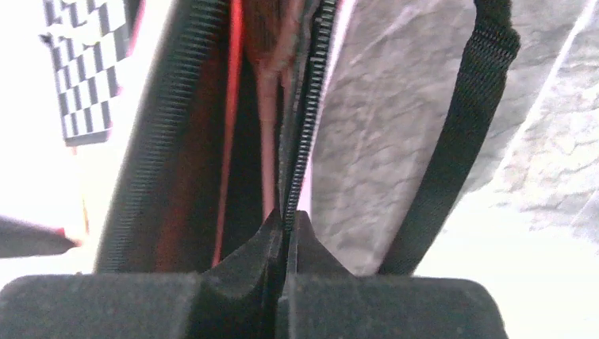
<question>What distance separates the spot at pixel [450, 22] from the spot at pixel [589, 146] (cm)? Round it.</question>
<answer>8 cm</answer>
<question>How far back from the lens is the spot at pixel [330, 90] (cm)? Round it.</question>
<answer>22 cm</answer>
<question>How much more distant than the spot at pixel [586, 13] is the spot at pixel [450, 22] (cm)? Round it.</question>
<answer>3 cm</answer>
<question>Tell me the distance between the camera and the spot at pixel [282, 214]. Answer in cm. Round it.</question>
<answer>13 cm</answer>
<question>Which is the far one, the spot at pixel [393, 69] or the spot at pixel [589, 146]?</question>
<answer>The spot at pixel [393, 69]</answer>
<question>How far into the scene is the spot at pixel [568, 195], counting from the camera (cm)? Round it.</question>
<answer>14 cm</answer>
